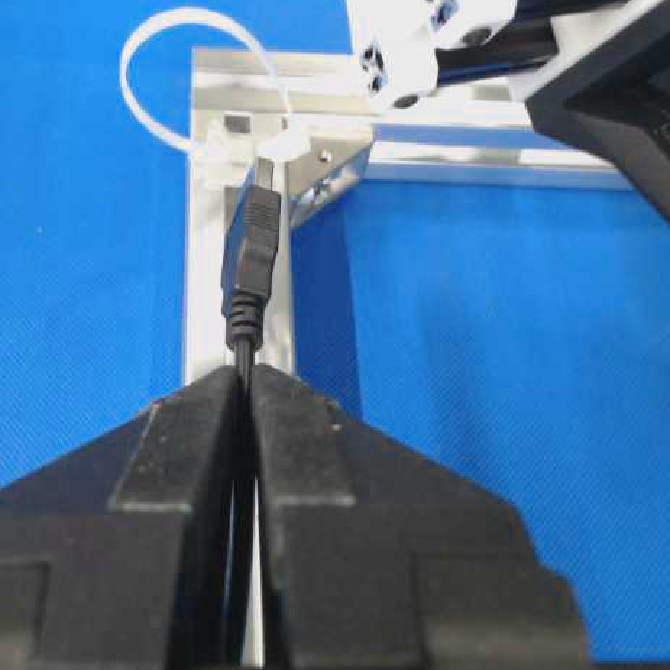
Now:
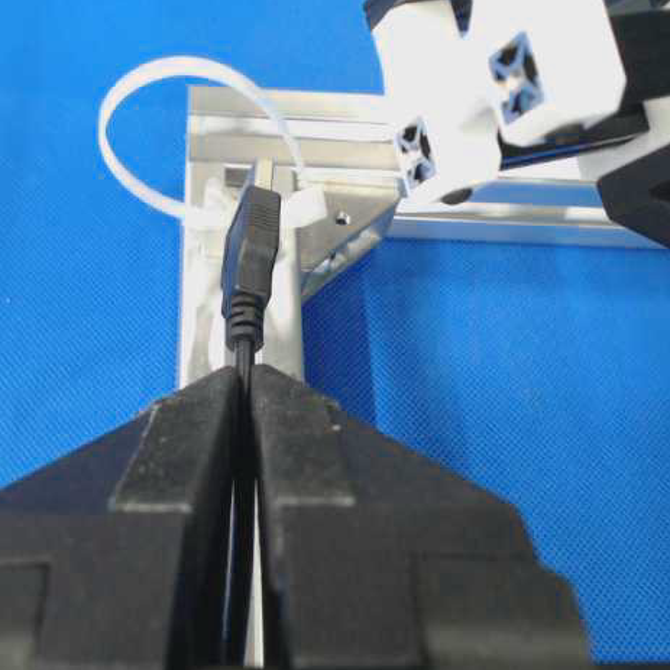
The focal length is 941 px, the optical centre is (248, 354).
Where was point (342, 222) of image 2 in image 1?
[324, 160]
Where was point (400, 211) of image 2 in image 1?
[375, 154]
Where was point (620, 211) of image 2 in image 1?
[541, 124]
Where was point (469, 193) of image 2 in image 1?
[415, 100]
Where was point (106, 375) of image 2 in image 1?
[124, 291]
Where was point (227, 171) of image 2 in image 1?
[228, 117]
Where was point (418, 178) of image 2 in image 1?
[376, 88]
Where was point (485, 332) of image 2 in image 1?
[450, 257]
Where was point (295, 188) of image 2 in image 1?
[284, 127]
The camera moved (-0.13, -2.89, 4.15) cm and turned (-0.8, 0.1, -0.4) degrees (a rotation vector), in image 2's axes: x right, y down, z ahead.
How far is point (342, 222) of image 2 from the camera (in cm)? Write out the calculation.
Match in image 1: (324, 160)
Lens distortion: small
Without the rotation = (324, 160) rotated by (0.8, -0.1, 0.4) degrees = (324, 147)
Shift in y = 147 - 222 = -75 px
Pixels from centre = 147 - 354 = -207 px
Depth = (focal length * move down - pixels from centre * move ahead) / shift = (941 * (-2.89) - (-207) * 4.15) / (-75) = (-2719.49 - (-859.05)) / (-75) = -1860.44 / (-75) = 24.8 cm
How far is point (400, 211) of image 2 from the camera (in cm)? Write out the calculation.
Match in image 1: (375, 154)
Lens distortion: small
Without the rotation = (375, 154) rotated by (0.8, -0.1, 0.4) degrees = (375, 141)
Shift in y = 141 - 211 = -70 px
Pixels from centre = 141 - 354 = -213 px
Depth = (focal length * move down - pixels from centre * move ahead) / shift = (941 * (-2.89) - (-213) * 4.15) / (-70) = (-2719.49 - (-883.95)) / (-70) = -1835.54 / (-70) = 26.2 cm
